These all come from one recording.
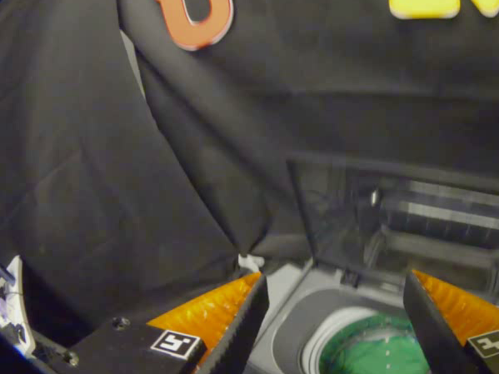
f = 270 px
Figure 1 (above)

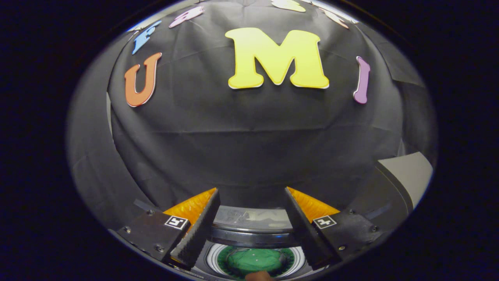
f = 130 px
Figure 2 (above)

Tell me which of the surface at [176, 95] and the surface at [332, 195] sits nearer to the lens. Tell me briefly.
The surface at [176, 95], it seems.
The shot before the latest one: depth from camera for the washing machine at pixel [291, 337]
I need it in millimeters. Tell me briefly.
Approximately 329 mm.
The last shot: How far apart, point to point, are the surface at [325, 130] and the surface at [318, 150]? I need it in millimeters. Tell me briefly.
Around 92 mm.
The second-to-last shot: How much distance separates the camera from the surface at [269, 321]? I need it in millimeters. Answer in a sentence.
The camera is 360 mm from the surface at [269, 321].
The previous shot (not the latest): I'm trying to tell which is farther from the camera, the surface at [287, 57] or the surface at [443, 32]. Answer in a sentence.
The surface at [287, 57] sits farther back.
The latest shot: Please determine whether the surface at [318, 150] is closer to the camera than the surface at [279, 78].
no
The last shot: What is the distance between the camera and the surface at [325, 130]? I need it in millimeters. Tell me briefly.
396 mm from the camera.
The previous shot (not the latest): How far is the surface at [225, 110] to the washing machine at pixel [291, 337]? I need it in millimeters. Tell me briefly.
Somewhere around 619 mm.
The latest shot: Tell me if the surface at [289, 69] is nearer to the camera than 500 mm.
yes
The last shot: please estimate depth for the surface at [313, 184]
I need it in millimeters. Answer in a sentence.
It's about 457 mm away.
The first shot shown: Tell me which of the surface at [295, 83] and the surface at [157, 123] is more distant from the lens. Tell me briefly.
The surface at [157, 123], by depth.
